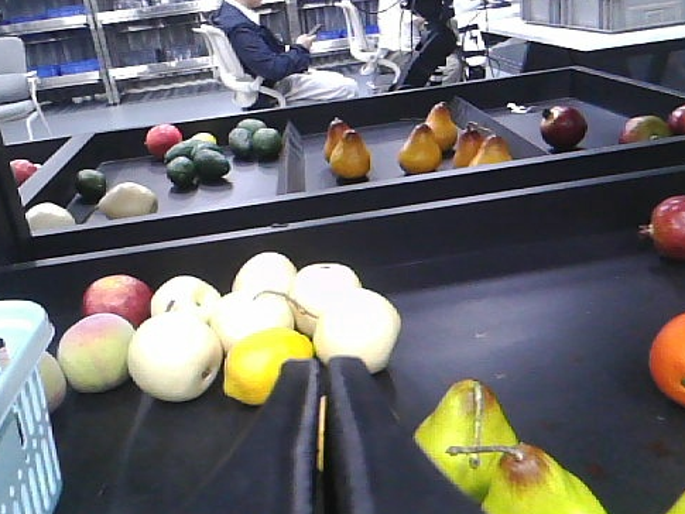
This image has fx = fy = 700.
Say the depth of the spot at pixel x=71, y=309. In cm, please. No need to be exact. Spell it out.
Eighty-seven centimetres
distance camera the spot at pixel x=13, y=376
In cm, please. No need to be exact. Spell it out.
Forty-three centimetres
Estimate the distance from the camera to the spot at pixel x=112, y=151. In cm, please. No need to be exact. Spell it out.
One hundred fifty-nine centimetres
